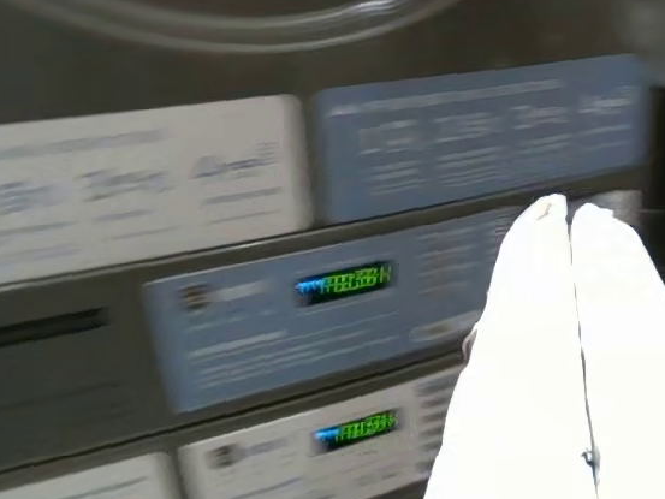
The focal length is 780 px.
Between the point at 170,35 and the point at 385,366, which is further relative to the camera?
the point at 385,366

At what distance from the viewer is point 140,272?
54.6 cm

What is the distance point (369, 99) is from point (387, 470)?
1.038 ft

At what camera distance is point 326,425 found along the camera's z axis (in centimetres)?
63.3

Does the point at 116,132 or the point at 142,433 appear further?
the point at 142,433

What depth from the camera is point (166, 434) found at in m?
0.594

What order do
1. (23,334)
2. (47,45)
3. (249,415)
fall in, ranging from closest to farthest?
1. (47,45)
2. (23,334)
3. (249,415)

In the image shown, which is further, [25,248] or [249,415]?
[249,415]

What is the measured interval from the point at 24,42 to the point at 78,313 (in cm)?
16.7

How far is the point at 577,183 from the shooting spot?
2.093 feet

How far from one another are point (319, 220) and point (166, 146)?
0.112 metres

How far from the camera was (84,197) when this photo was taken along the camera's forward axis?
520 mm

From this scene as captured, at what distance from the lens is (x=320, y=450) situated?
64.0 centimetres

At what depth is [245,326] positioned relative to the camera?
58.1 cm

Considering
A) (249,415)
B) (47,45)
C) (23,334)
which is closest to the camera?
(47,45)

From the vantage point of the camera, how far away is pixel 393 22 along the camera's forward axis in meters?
0.542

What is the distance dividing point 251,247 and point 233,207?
0.031m

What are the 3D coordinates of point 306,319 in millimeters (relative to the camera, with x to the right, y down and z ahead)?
(-17, 51, 594)

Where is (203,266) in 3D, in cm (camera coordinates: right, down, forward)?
(-8.3, 1.2, 55.7)

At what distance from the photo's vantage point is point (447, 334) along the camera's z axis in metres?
0.640

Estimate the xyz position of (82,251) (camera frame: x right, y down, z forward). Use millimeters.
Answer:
(-151, 2, 531)

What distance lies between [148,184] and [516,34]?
277mm

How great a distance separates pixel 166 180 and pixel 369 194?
13.7 centimetres
